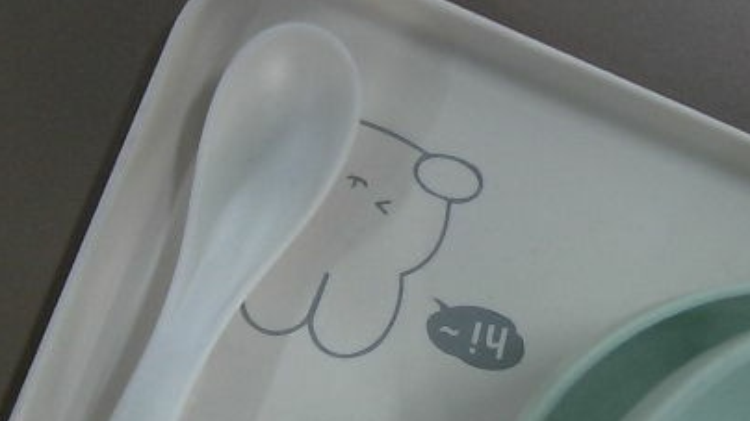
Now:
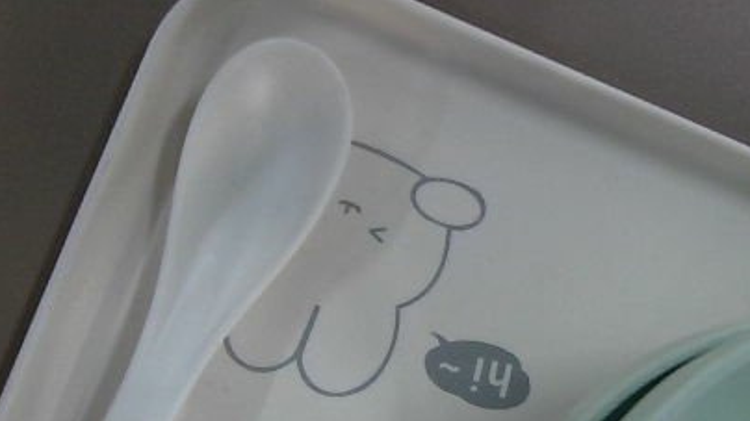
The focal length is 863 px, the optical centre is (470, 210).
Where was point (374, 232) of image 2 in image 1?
[379, 205]
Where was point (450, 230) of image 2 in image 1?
[450, 203]
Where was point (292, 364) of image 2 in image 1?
[303, 328]
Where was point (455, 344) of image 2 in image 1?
[455, 309]
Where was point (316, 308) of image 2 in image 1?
[326, 276]
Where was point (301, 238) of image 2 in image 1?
[313, 209]
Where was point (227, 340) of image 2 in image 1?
[243, 306]
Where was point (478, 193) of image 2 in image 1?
[476, 169]
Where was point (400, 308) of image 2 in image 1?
[403, 276]
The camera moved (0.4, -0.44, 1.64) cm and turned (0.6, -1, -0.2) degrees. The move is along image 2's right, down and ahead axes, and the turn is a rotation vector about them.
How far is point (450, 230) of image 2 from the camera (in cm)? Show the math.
In image 1: (450, 203)
Lens distortion: small
Without the rotation = (450, 203) rotated by (-0.6, 1, 0.2) degrees = (465, 212)
Shift in y = 212 - 230 = -18 px
Pixels from centre = 212 - 210 = 2 px
Depth = (focal length × move down - pixels from centre × move ahead) / shift = (863 × (-0.44) - 2 × 1.64) / (-18) = (-379.72 - 3.28) / (-18) = -383 / (-18) = 21.3 cm
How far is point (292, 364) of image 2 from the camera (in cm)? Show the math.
In image 1: (303, 328)
Lens distortion: small
Without the rotation = (303, 328) rotated by (-0.6, 1, 0.2) degrees = (318, 336)
Shift in y = 336 - 364 = -28 px
Pixels from centre = 336 - 210 = 126 px
Depth = (focal length × move down - pixels from centre × move ahead) / shift = (863 × (-0.44) - 126 × 1.64) / (-28) = (-379.72 - 206.64) / (-28) = -586.36 / (-28) = 20.9 cm
